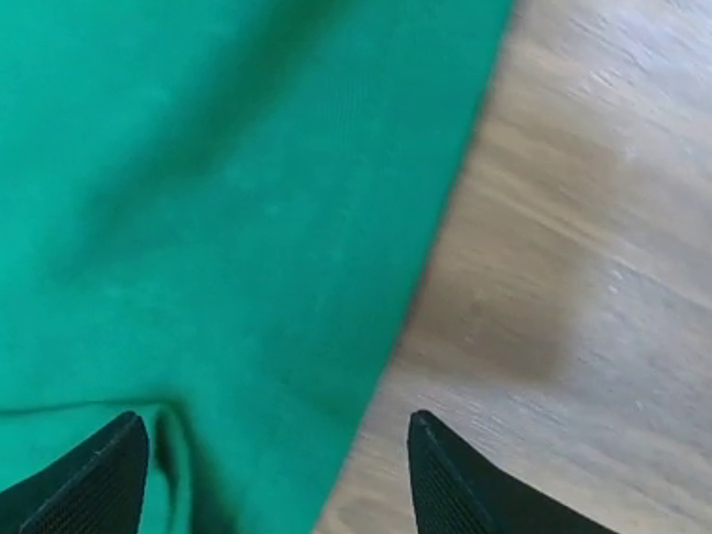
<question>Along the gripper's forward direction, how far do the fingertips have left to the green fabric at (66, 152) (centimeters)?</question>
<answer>around 5.4 centimeters</answer>
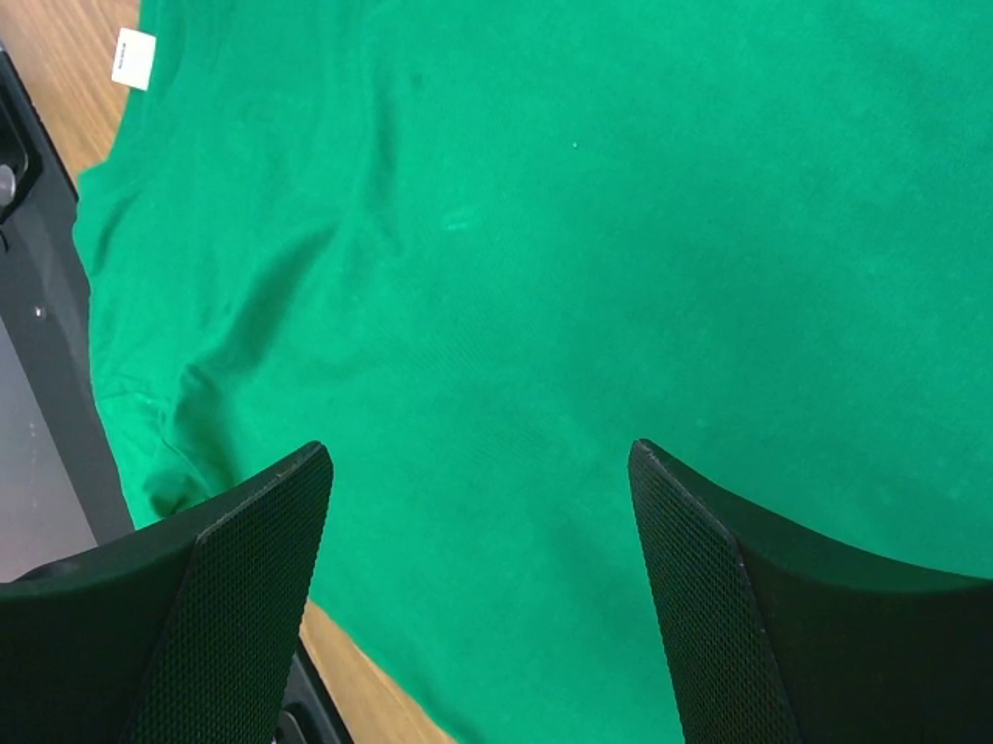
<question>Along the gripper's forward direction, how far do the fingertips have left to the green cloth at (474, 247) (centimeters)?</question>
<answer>around 13.3 centimeters</answer>
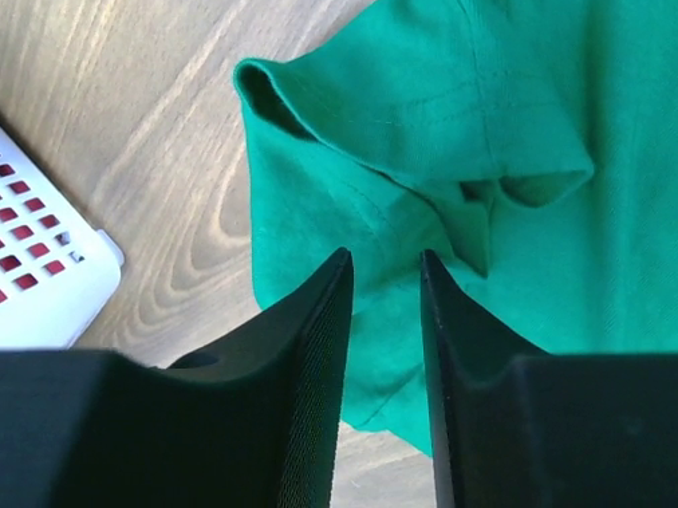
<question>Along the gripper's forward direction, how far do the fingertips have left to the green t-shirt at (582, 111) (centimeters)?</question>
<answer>around 2.0 centimeters</answer>
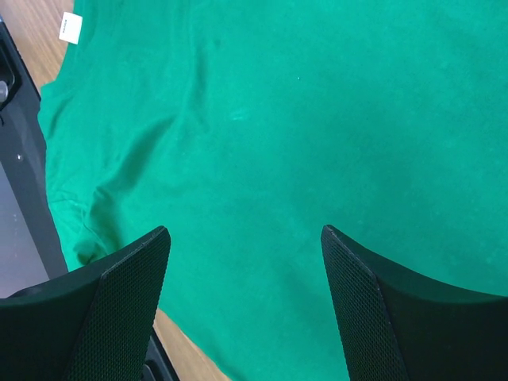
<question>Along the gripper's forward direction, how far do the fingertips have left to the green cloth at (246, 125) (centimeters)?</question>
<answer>around 13.4 centimeters</answer>
